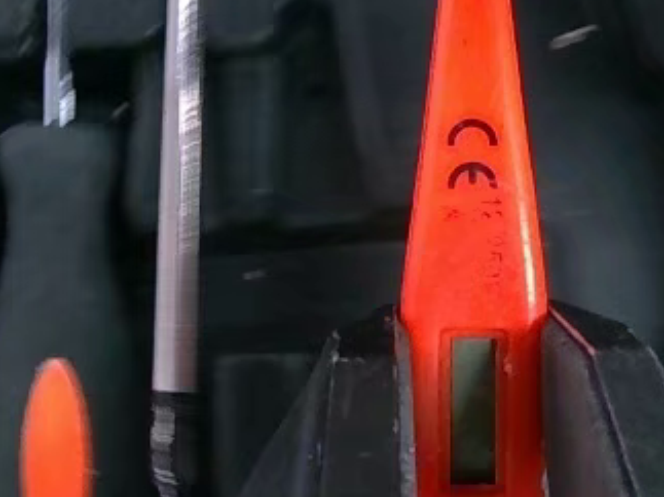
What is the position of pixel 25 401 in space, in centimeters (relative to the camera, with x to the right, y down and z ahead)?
(-4.4, 2.2, 12.0)

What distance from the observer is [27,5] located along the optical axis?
144 millimetres

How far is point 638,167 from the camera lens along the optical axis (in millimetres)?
143

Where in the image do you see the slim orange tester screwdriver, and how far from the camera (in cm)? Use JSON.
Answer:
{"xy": [471, 290], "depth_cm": 9.0}

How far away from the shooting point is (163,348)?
0.397 ft

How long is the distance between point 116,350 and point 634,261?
0.087m

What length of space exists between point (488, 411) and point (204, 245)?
6.4 centimetres

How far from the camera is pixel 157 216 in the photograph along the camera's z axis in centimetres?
13.3

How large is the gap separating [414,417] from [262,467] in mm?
22

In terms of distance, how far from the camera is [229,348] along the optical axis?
13.4 cm

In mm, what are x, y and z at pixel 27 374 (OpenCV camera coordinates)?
(-44, 19, 121)

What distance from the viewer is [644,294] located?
136 mm

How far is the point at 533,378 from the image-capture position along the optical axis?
89 mm

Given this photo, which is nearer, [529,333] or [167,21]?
[529,333]

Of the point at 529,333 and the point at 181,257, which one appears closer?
the point at 529,333

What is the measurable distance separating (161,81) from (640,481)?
10.3cm

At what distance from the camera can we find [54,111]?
14.0 cm

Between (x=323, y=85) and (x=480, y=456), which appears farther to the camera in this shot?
(x=323, y=85)
